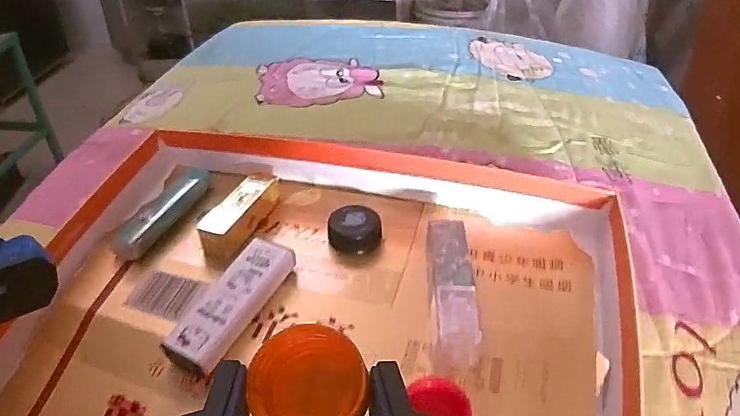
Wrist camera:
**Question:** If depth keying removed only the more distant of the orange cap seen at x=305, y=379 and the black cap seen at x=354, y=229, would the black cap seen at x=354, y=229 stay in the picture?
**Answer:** No

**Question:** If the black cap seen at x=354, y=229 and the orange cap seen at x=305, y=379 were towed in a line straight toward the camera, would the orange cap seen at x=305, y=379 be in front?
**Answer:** Yes

